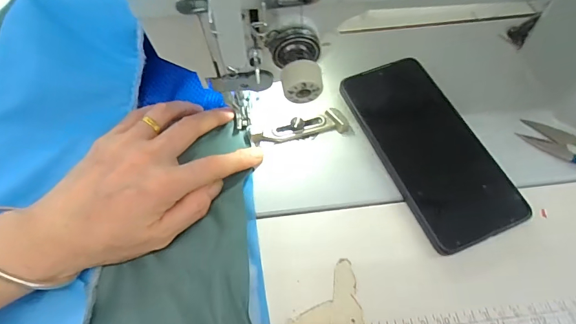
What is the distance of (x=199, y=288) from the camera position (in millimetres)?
233

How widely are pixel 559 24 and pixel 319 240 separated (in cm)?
25.8

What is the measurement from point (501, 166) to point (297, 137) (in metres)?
0.159

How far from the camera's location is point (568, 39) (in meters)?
0.282

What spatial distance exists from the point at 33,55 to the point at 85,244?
151mm

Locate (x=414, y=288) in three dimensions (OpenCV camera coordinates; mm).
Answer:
(85, 85, 247)

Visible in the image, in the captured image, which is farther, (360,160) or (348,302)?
(360,160)

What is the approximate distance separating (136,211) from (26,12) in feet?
0.572

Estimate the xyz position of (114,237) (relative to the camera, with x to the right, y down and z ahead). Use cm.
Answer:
(-11.0, 4.8, 22.6)

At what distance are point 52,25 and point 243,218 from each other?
0.673 ft

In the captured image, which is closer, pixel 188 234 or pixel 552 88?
pixel 188 234

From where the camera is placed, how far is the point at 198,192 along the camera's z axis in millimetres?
258

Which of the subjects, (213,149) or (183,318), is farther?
(213,149)

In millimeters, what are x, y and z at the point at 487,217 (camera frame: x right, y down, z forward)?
(144, 40, 264)

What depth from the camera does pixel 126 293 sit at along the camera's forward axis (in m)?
0.235

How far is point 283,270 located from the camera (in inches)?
9.97

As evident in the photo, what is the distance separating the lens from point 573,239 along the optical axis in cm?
26.1

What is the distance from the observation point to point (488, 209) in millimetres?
265

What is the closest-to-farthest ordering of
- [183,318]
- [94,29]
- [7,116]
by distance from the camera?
[183,318] → [7,116] → [94,29]

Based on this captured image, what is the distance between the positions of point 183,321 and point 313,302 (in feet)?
0.277

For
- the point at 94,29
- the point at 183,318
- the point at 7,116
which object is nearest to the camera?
the point at 183,318

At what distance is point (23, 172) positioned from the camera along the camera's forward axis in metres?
0.254

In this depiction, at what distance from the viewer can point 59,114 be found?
269 millimetres
